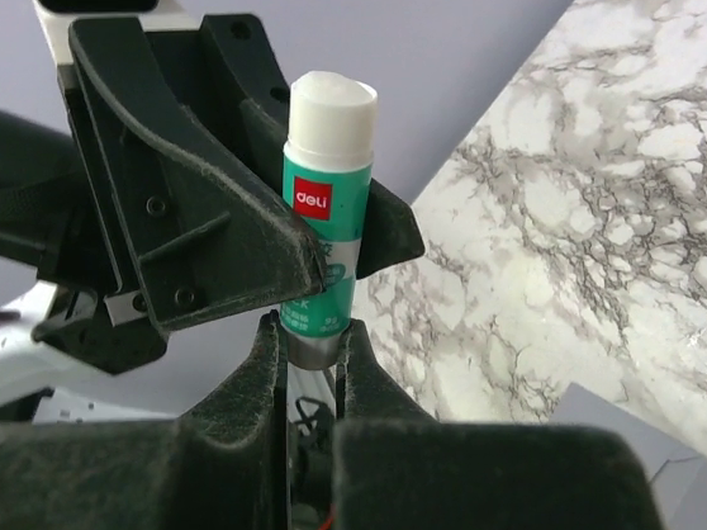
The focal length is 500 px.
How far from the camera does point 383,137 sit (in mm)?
712

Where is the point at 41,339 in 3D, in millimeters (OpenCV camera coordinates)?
(-180, 43, 281)

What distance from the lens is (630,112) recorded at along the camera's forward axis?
1.691ft

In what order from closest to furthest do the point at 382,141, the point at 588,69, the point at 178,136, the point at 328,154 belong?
the point at 328,154 → the point at 178,136 → the point at 588,69 → the point at 382,141

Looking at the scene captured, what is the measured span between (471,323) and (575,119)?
0.260 m

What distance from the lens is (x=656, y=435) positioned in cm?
37.3

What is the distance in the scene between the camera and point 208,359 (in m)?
0.815

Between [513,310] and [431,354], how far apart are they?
0.112 m

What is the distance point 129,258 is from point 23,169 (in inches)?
3.69

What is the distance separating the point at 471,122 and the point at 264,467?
749 millimetres

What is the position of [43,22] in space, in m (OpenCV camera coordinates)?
(-0.107, -0.084, 0.167)

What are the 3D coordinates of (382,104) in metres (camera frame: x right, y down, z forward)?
(0.039, -0.222, 0.688)

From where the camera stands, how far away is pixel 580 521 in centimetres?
2.9

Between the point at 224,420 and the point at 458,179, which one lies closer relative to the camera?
the point at 224,420

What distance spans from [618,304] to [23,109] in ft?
2.154

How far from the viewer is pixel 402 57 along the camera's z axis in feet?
2.180

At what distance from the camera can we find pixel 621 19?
22.72 inches

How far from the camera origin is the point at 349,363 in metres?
0.104

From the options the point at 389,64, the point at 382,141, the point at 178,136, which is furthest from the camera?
the point at 382,141

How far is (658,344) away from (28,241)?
441mm

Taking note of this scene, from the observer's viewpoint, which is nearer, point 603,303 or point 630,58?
point 603,303

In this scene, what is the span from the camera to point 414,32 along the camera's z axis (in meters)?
0.654

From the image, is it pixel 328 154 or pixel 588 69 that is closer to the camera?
pixel 328 154
